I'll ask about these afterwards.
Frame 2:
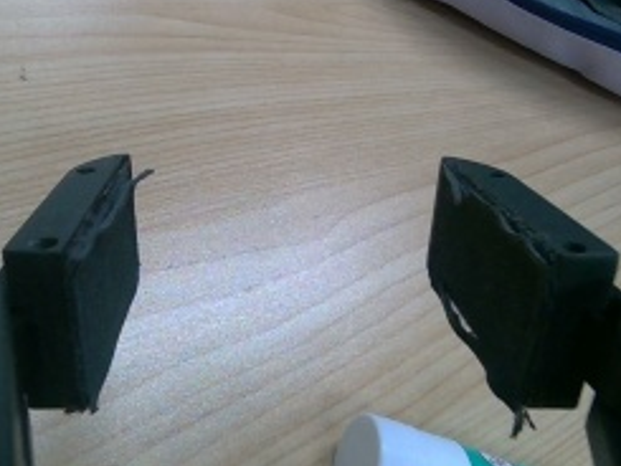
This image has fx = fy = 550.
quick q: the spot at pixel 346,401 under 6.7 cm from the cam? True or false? false
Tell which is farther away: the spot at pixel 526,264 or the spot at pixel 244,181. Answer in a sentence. The spot at pixel 244,181 sits farther back.
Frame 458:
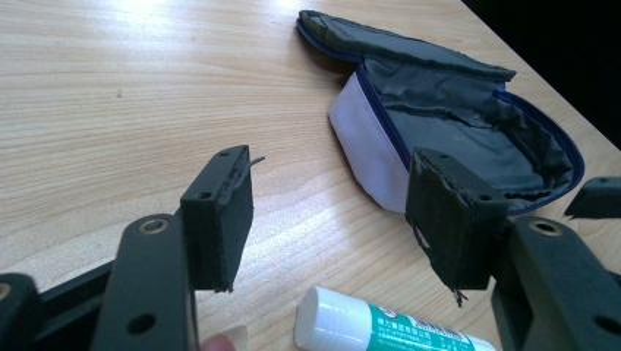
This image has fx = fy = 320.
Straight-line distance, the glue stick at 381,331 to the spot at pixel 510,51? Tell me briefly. 58.3 cm
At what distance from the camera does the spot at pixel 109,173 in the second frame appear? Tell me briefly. Maybe 15.2 cm.
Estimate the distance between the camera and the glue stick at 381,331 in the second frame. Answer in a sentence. That's 13.4 cm.
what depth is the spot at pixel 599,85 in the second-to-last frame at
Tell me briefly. 31.6 cm from the camera.
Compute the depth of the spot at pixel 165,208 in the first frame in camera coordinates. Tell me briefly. 17.0 cm, roughly.
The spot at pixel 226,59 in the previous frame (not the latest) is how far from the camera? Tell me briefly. About 21.6 cm from the camera.
